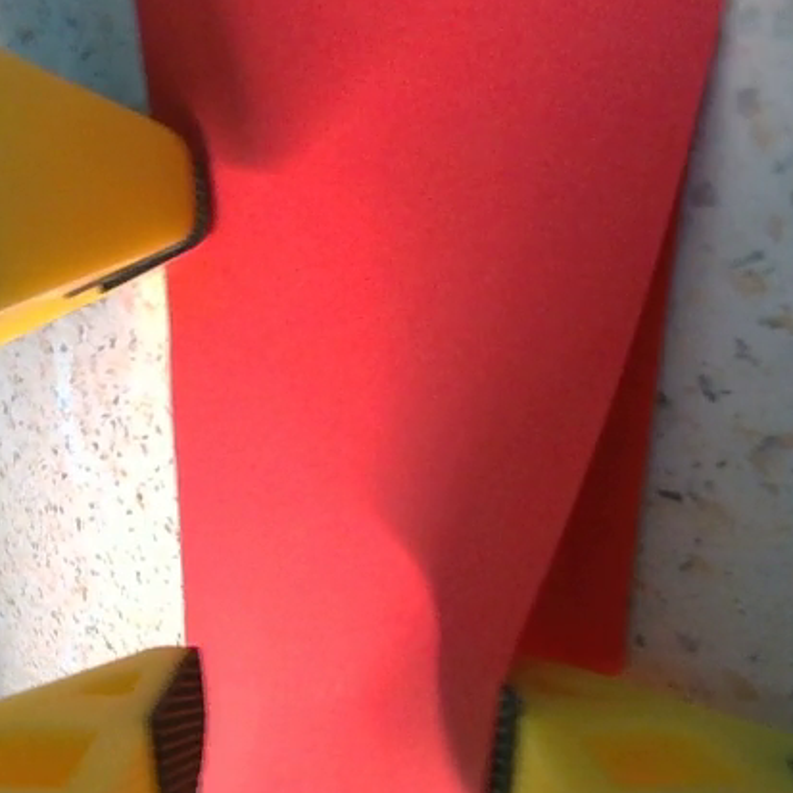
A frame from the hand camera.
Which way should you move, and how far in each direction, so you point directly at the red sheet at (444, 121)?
13 millimetres right, 63 millimetres up.

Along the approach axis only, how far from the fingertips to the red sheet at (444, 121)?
About 24 millimetres.

